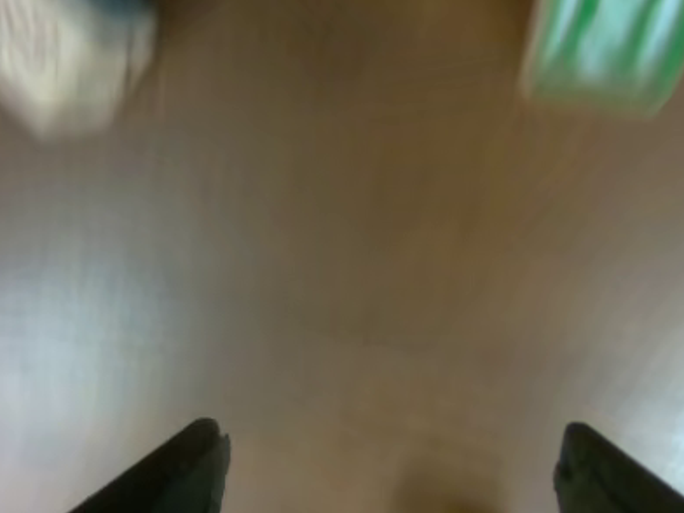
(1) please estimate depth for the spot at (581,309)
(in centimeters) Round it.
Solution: Approximately 16 centimeters.
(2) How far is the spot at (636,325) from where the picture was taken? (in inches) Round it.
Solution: Looks like 6 inches.
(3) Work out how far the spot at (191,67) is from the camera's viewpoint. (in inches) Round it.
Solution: Around 7 inches.
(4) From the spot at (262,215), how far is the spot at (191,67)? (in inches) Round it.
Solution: Close to 2 inches.
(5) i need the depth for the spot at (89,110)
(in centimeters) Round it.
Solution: The spot at (89,110) sits about 18 centimeters away.
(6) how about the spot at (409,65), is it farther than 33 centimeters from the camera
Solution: No
